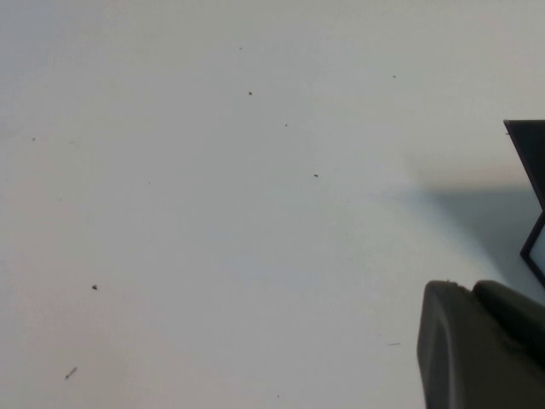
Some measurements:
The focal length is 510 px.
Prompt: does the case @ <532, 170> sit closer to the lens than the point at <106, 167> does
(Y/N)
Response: Y

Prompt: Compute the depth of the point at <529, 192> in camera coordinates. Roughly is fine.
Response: It's roughly 15 inches from the lens.

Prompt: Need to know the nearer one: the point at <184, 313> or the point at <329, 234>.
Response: The point at <184, 313> is closer to the camera.

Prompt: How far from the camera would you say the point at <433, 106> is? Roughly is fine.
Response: It's roughly 18 inches from the lens.

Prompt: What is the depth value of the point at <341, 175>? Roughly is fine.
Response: Depth: 15 inches.

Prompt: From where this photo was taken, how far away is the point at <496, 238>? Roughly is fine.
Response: The point at <496, 238> sits about 13 inches away.

